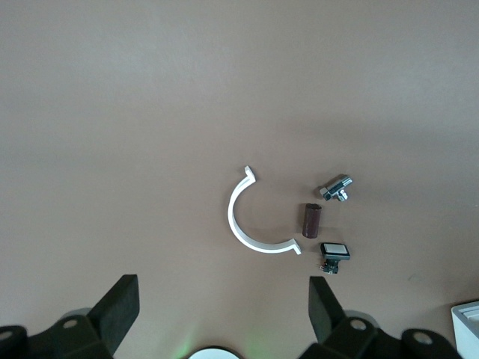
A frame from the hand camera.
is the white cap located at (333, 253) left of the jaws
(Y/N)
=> N.
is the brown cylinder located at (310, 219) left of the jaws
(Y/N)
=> N.
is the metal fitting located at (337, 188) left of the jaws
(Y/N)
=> N.
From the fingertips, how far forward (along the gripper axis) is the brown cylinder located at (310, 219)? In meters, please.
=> 0.377 m more.
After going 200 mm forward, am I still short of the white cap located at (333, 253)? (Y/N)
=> Y.
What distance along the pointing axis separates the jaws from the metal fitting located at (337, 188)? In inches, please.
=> About 14.3 in, forward only.
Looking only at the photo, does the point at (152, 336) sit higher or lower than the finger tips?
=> The point at (152, 336) is lower in the photo.
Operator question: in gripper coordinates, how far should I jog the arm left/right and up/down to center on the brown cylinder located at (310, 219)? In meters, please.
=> Move 0.139 m to the right and 0.040 m down.
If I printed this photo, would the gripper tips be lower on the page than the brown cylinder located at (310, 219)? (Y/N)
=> Y.
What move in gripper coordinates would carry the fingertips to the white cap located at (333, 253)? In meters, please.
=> The fingertips will meet the white cap located at (333, 253) after a gripper-frame move of 0.184 m to the right, 0.106 m down and 0.381 m forward.
